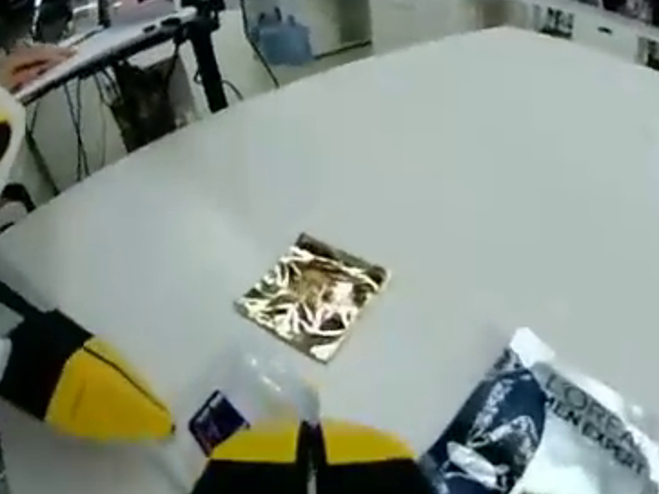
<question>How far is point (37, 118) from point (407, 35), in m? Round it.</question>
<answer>Just about 2.33m.</answer>
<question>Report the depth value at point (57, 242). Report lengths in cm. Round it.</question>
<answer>Maybe 27cm.</answer>
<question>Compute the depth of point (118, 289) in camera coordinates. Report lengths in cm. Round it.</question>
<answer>Around 22cm.</answer>
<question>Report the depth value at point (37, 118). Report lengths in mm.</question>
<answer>Estimated at 1221mm.</answer>
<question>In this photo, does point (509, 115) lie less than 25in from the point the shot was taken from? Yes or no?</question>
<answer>yes</answer>
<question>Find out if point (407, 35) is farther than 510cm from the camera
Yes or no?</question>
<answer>no</answer>
